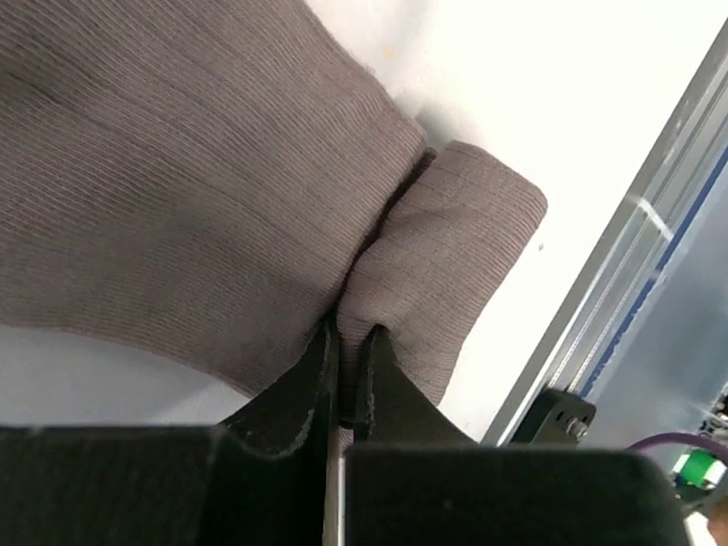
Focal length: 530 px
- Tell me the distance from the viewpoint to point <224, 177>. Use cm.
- About 10.9 cm.
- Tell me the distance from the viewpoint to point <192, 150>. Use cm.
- About 10.2 cm.
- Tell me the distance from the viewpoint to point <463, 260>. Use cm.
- About 13.2 cm.
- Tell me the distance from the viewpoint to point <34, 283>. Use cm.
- About 9.6 cm.
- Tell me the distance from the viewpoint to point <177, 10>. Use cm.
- About 9.2 cm.
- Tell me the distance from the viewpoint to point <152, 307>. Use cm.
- About 11.4 cm.
